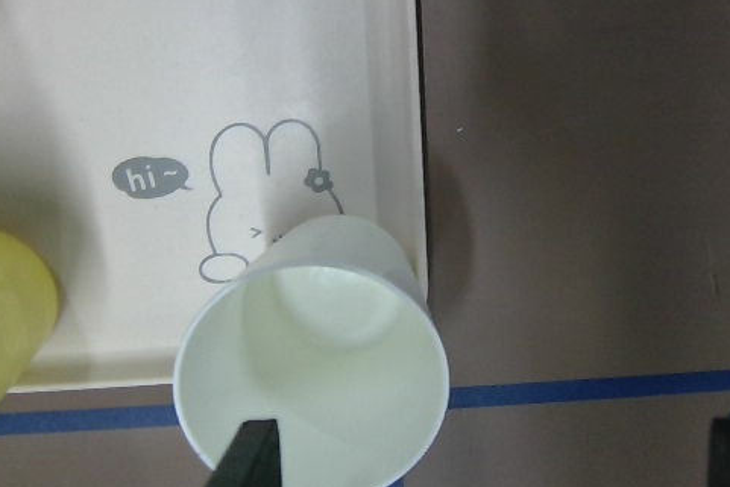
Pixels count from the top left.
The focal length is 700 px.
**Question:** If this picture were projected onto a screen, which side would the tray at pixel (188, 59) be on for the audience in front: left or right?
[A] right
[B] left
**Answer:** B

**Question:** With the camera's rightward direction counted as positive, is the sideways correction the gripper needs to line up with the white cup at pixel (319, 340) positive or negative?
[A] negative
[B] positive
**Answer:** A

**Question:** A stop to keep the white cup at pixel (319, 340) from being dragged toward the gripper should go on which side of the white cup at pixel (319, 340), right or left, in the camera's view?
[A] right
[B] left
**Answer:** A

